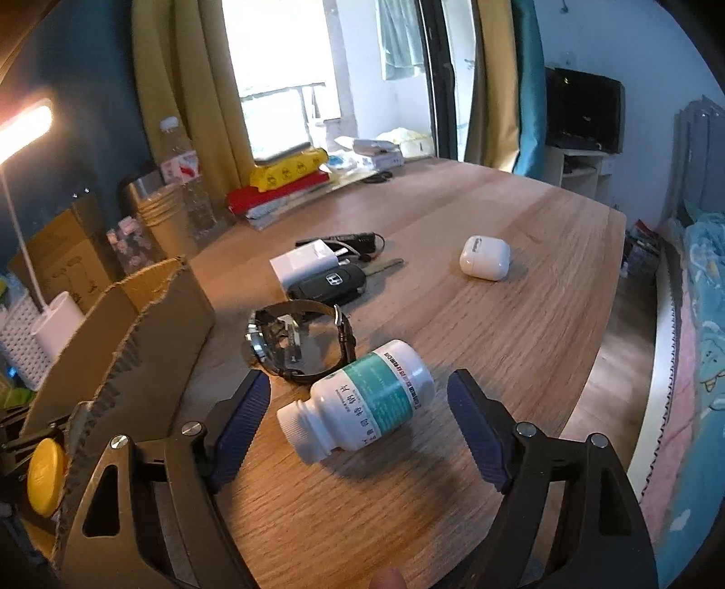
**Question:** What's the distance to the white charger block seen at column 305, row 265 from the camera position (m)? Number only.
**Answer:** 0.242

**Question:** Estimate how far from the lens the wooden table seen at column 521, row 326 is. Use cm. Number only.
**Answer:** 18.4

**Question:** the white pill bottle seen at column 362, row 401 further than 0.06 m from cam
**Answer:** yes

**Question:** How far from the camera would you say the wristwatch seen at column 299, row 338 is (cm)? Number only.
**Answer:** 21.2

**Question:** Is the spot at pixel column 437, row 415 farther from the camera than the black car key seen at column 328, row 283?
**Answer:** no

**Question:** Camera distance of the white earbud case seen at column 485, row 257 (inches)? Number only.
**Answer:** 8.7

